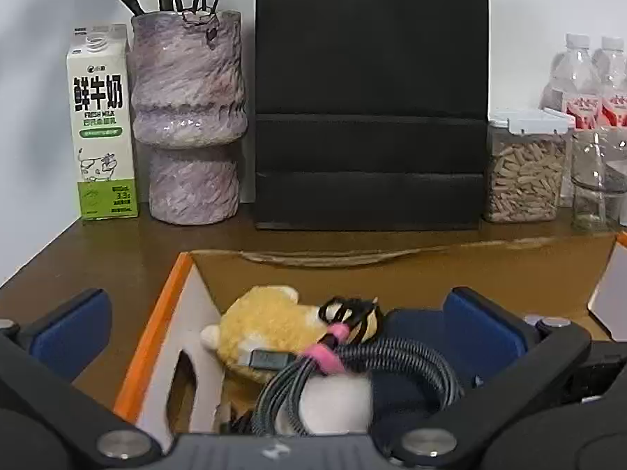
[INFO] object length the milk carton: 9.3 in
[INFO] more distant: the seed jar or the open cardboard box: the seed jar
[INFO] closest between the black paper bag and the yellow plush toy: the yellow plush toy
